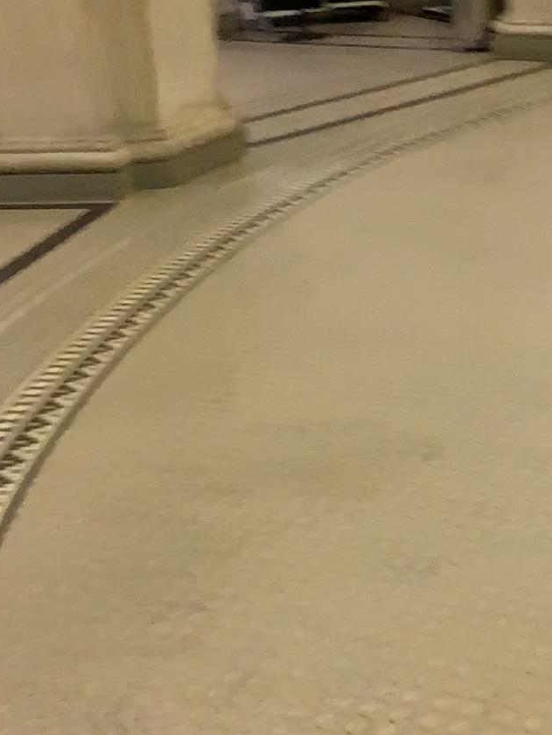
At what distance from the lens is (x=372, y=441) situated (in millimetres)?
3485

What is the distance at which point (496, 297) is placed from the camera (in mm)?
4498

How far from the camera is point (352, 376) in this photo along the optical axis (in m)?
3.93

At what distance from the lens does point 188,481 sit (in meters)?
3.35

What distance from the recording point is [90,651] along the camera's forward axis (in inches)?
105

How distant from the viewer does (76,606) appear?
2830 millimetres

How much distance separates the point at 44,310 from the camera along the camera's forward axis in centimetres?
472

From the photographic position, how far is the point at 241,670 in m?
2.55
